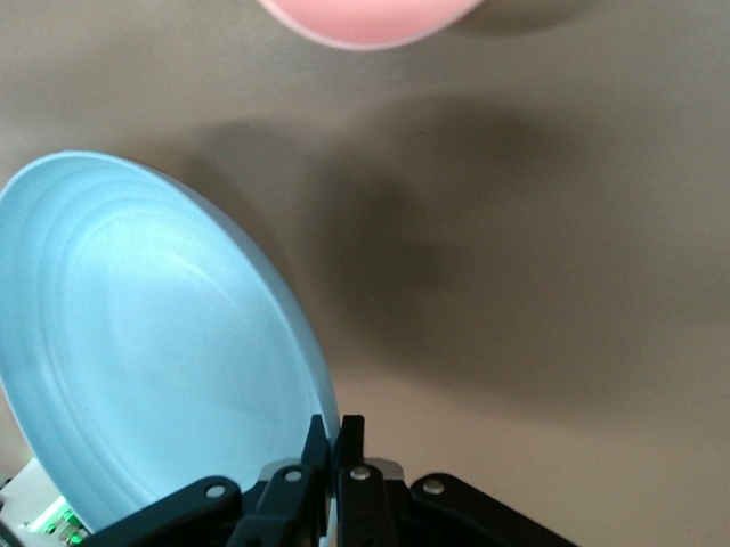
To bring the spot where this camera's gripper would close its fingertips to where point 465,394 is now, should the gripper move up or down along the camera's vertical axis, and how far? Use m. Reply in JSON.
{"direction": "down", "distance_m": 0.023}

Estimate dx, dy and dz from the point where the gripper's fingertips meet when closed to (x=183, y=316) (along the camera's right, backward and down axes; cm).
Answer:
(-6.9, -2.6, -4.2)

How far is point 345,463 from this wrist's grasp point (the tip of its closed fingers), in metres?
0.039

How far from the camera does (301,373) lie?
166mm

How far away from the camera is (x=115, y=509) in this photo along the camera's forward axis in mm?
217

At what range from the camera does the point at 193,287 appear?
0.596ft

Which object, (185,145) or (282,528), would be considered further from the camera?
(185,145)

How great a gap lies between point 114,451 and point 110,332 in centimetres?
6.5

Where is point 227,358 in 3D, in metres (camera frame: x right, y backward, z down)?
(-0.060, -0.188, 0.035)

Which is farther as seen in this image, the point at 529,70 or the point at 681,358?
the point at 681,358

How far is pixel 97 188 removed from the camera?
17.1cm

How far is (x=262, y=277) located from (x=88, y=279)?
10.9 cm

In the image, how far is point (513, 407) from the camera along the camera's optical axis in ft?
0.955

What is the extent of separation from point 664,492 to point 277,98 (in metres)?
0.336

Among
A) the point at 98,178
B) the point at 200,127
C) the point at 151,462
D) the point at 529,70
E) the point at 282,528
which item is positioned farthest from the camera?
the point at 200,127

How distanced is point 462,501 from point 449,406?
221mm

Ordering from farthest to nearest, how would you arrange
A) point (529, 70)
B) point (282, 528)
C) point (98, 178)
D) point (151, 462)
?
point (151, 462) > point (529, 70) > point (98, 178) > point (282, 528)

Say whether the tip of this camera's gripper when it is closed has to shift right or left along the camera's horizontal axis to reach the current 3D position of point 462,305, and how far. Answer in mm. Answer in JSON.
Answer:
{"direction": "right", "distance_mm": 69}

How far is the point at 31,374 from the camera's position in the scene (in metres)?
0.211

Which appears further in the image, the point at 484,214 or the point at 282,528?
the point at 484,214

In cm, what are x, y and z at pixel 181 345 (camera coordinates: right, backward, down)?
(-8.3, -19.6, 3.2)

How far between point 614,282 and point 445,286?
3.57 inches

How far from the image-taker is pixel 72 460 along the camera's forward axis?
218mm

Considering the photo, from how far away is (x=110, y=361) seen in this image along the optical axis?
0.214 metres

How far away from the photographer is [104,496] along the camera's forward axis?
21.8 centimetres

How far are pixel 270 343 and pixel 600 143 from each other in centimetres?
16.8

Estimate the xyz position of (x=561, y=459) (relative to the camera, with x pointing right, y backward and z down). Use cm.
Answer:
(13.0, -29.4, 12.4)
